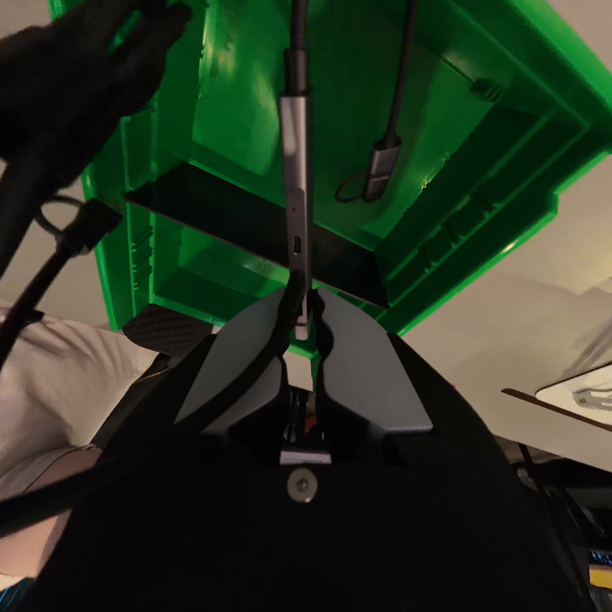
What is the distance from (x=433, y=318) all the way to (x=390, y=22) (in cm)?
27.4

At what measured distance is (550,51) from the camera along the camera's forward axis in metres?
0.09

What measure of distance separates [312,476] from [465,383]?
53.1 cm

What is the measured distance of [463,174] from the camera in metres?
0.17

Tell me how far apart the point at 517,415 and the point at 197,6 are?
0.76 metres

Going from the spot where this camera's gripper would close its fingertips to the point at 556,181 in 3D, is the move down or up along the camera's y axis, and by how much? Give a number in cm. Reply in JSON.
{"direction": "up", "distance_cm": 5.1}

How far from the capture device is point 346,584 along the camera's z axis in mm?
39

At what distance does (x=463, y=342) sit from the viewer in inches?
13.77

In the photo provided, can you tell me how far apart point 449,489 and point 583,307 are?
414 mm

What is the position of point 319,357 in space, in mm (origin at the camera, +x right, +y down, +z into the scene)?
(16, 60, 300)

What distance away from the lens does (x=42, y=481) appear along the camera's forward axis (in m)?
0.34

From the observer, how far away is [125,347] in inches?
22.00

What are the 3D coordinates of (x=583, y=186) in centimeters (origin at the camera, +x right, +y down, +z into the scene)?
(21.5, -9.3, 19.9)

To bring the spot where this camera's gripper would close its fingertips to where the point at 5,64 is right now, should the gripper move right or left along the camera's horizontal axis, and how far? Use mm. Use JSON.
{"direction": "left", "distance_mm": 68}

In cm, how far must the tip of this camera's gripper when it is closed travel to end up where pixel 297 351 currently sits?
18.3

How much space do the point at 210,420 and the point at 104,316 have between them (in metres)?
0.44

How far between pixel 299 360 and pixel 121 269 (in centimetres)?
29.1

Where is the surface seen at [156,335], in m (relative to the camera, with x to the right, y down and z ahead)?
(-0.226, 0.045, 0.388)

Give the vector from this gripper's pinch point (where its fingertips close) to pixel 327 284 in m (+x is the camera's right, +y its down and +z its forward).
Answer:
(0.018, -0.009, 0.046)

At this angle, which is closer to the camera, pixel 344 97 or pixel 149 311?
pixel 344 97

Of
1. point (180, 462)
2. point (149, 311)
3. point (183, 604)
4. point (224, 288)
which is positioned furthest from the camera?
point (149, 311)

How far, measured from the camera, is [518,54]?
0.10 metres

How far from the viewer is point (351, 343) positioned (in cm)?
9.2

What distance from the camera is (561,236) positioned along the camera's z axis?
229 millimetres

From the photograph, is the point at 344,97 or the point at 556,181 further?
the point at 344,97

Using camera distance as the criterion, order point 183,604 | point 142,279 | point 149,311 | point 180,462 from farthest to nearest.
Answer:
point 149,311
point 142,279
point 180,462
point 183,604

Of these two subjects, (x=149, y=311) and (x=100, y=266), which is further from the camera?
(x=149, y=311)
